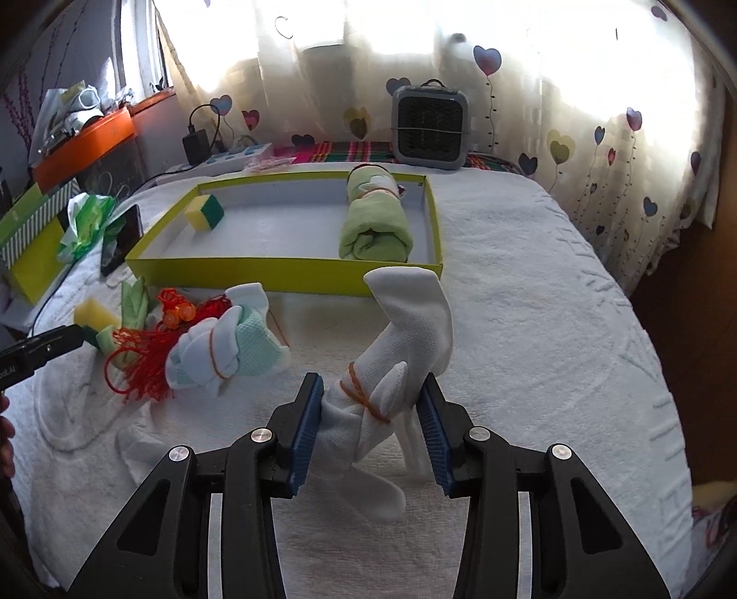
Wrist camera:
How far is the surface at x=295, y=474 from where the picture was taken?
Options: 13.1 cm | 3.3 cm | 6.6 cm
6.6 cm
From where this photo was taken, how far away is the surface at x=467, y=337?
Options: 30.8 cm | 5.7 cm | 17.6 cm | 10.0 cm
17.6 cm
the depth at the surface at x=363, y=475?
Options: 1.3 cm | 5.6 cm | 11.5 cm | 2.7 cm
11.5 cm
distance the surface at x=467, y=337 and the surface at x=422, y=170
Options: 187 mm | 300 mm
300 mm
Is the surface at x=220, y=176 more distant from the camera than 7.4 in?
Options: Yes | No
Yes
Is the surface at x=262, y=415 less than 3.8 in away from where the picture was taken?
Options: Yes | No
No
